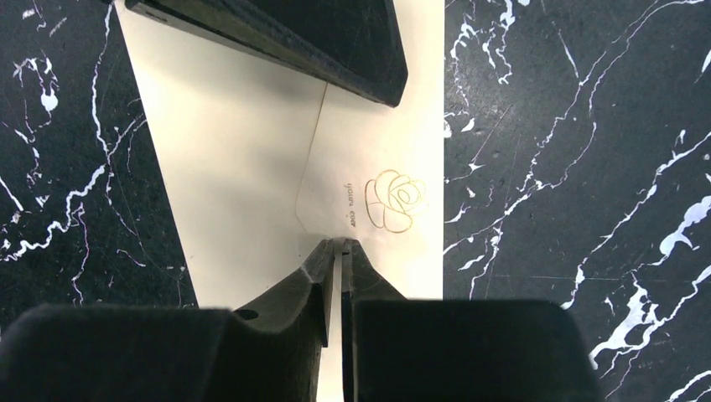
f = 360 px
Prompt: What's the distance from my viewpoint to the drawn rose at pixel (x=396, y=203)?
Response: 0.146 m.

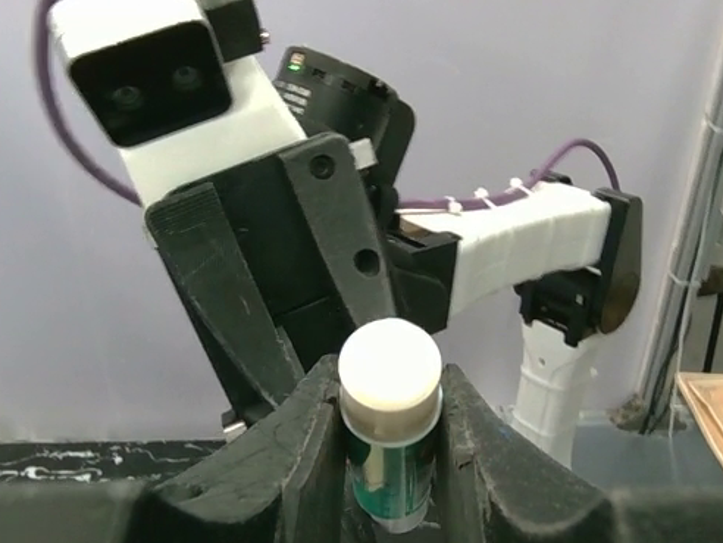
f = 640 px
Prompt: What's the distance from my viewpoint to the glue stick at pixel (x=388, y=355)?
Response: 0.110 m.

